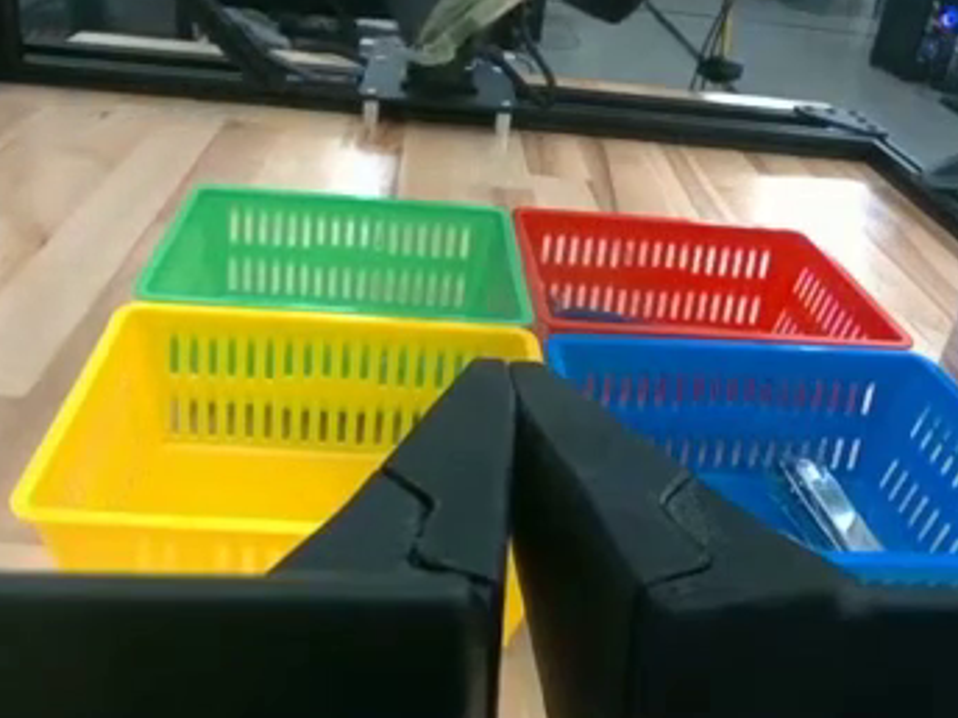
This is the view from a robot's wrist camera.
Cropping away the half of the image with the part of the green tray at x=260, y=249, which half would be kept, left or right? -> right
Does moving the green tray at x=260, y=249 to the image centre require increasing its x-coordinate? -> yes
